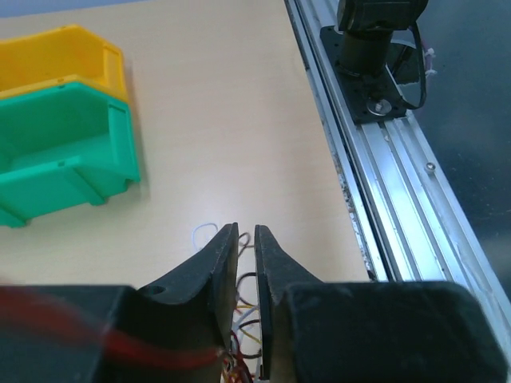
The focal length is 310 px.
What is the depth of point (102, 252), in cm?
33.0
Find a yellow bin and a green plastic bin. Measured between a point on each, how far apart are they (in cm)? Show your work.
Yellow bin: at (62, 55), depth ≈ 42.8 cm
Green plastic bin: at (49, 173), depth ≈ 29.2 cm
Gap across the image ≈ 18.8 cm
Depth gap = 42.8 − 29.2 = 13.6 cm
Distance = √(gap across the image² + depth gap²) = √(18.8² + 13.6²) = 23.2 cm
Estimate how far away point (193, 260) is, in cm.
9.8
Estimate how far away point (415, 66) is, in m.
0.436
